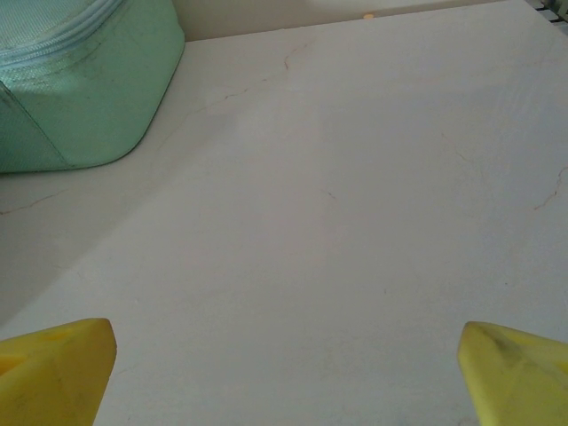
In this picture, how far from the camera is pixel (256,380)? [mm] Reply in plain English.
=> Along the camera's viewing axis, pixel (256,380) is 152 mm out.
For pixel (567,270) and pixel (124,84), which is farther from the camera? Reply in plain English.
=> For pixel (567,270) versus pixel (124,84), the deeper object is pixel (124,84).
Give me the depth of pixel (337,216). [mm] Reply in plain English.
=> Pixel (337,216) sits 204 mm from the camera.
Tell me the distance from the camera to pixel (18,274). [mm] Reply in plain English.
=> The z-distance from the camera to pixel (18,274) is 203 mm.
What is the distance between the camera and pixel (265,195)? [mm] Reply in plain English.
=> The depth at pixel (265,195) is 221 mm.
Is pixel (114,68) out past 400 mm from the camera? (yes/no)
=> no
